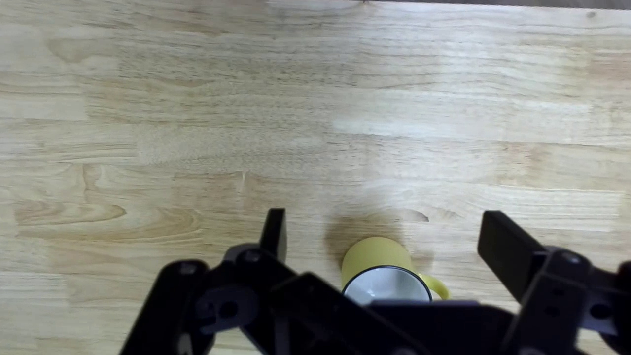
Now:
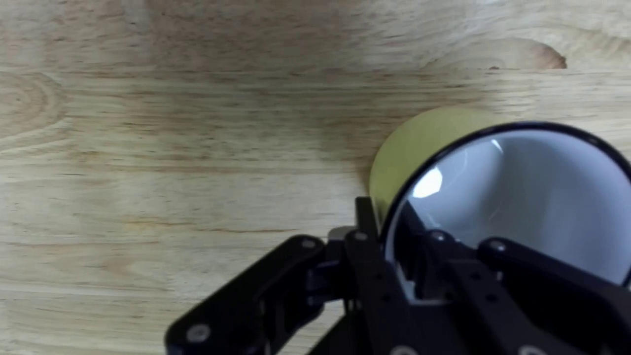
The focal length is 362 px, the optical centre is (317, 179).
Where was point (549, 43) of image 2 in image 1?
[420, 211]
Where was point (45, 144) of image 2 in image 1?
[188, 239]
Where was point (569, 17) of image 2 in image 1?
[428, 202]
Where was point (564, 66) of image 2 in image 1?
[427, 220]
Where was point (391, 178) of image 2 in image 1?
[345, 275]
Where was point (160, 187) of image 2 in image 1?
hidden
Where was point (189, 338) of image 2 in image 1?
on the gripper
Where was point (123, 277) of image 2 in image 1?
hidden
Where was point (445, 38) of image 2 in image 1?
[375, 206]
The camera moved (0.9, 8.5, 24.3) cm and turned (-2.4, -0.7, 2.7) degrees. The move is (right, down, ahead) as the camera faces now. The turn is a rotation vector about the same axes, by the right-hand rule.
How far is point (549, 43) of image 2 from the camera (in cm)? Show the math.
Same point in image 1: (420, 211)
Lens distortion: small
With the camera's turn undone = (420, 211) rotated by (2.4, 0.7, -2.7) degrees = (426, 191)
Parallax in y = 191 - 43 = 148 px
Pixels from centre = 191 - 179 = 12 px
Depth = (focal length · move down - pixels from centre · move ahead) / parallax = (362 · 8.5 - 12 · 24.3) / 148 = (3077 - 291.6) / 148 = 2785.4 / 148 = 18.8 cm
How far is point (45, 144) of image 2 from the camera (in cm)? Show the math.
Same point in image 1: (188, 239)
Lens distortion: small
With the camera's turn undone = (188, 239) rotated by (2.4, 0.7, -2.7) degrees = (196, 229)
Parallax in x = 196 - 45 = 151 px
Pixels from centre = 196 - 317 = -121 px
Depth = (focal length · move right - pixels from centre · move ahead) / parallax = (362 · 0.9 - (-121) · 24.3) / 151 = (325.8 - (-2940.3)) / 151 = 3266.1 / 151 = 21.6 cm
